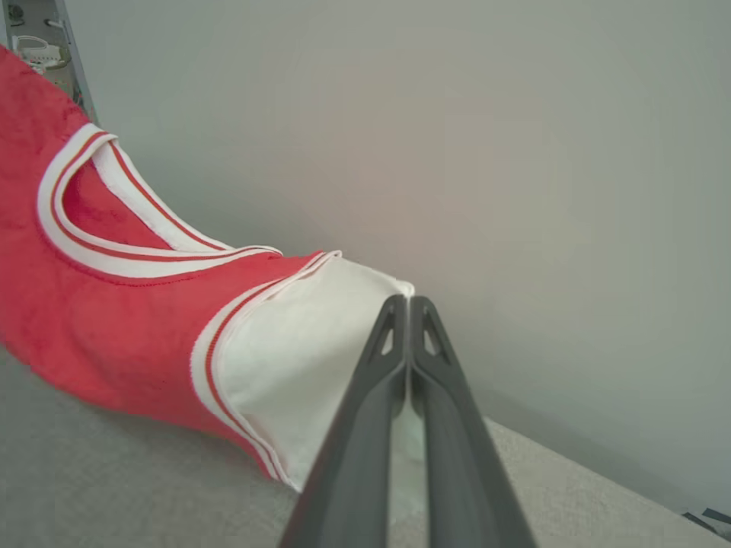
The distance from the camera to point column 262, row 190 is 54 cm.
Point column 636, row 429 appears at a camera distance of 41 cm.
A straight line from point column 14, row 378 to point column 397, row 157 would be 36 cm long.
